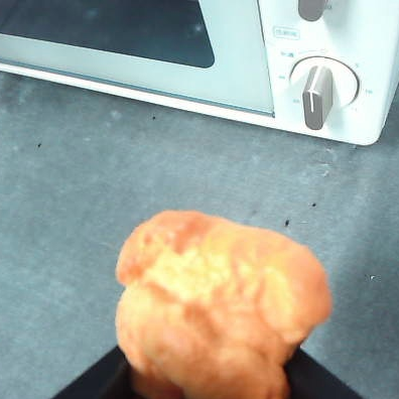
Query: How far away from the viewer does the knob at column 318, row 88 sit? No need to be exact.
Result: ~9 in
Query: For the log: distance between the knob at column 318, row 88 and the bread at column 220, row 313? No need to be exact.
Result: ~6 in
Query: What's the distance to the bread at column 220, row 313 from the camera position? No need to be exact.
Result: ~4 in
